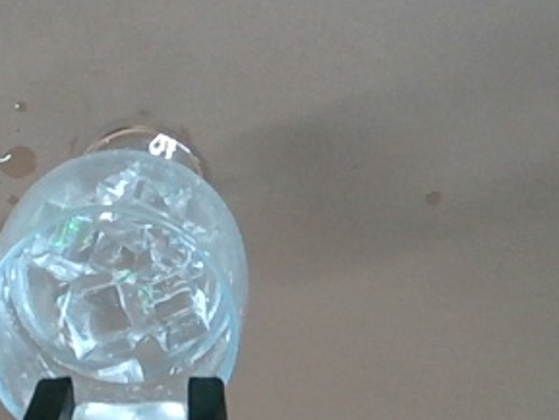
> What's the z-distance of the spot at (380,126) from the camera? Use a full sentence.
The spot at (380,126) appears at a camera distance of 380 mm.
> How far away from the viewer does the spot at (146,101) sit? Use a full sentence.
The camera sees the spot at (146,101) at a depth of 362 mm.
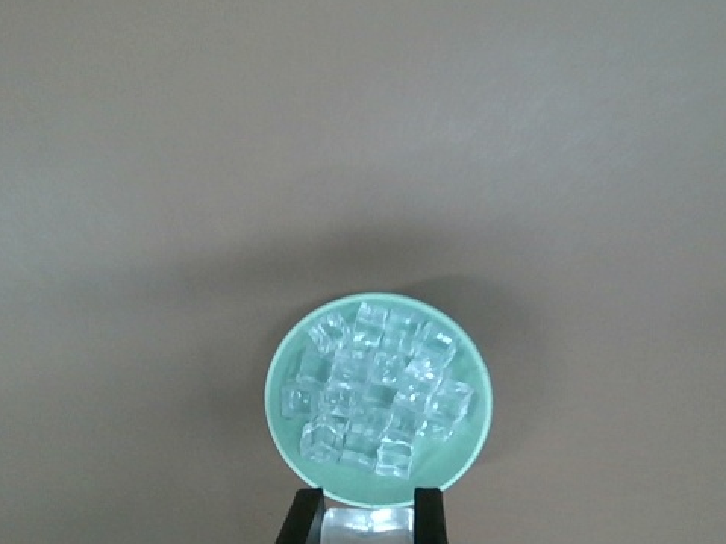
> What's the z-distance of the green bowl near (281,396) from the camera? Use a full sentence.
The green bowl near (281,396) appears at a camera distance of 362 mm.
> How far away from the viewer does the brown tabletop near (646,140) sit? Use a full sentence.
The camera sees the brown tabletop near (646,140) at a depth of 360 mm.
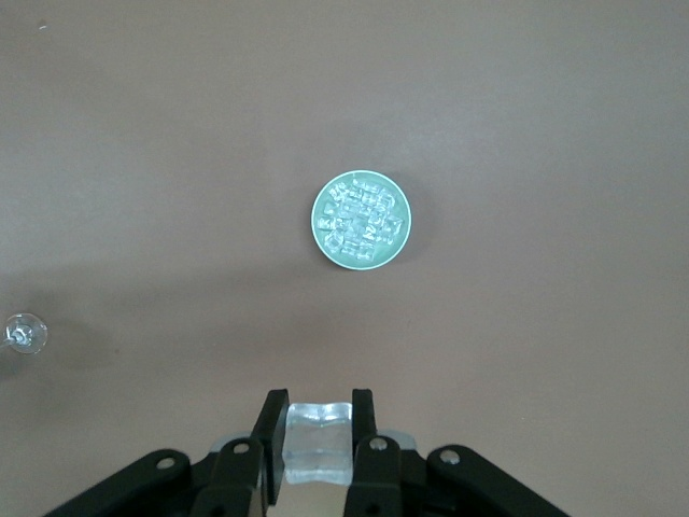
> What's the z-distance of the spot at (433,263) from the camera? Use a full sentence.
The spot at (433,263) appears at a camera distance of 623 mm.
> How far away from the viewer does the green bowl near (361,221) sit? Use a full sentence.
The camera sees the green bowl near (361,221) at a depth of 584 mm.
